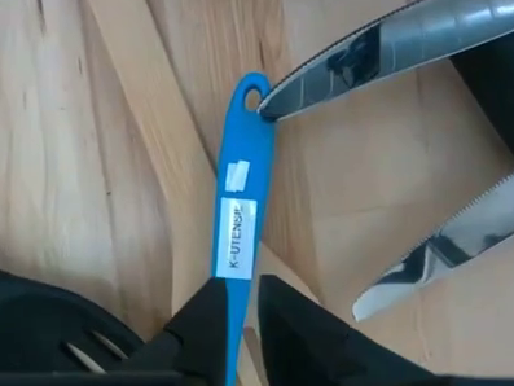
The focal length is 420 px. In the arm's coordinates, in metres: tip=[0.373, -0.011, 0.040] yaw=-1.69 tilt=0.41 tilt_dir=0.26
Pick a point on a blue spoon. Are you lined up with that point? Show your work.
Blue spoon: pixel (234, 238)
Going straight down, the gripper lands at: (255, 277)
Error right in the image ≈ -0.006 m
Error up in the image ≈ 0.015 m
Image right, in the arm's axes = (cos(yaw), sin(yaw)) = (cos(-1.69), sin(-1.69)) = (-0.119, -0.993)
Image up, in the arm's axes = (-sin(yaw), cos(yaw)) = (0.993, -0.119)
Move = error right · image right + error up · image up = -0.006 · (-0.119, -0.993) + 0.015 · (0.993, -0.119) = (0.016, 0.004) m
Target = tip + move = (0.373, -0.011) + (0.016, 0.004) = (0.389, -0.007) m
Length of the move = √(0.016² + 0.004²) = 0.016 m
Lined up (within 0.02 m)? 0.016 < 0.02, so yes
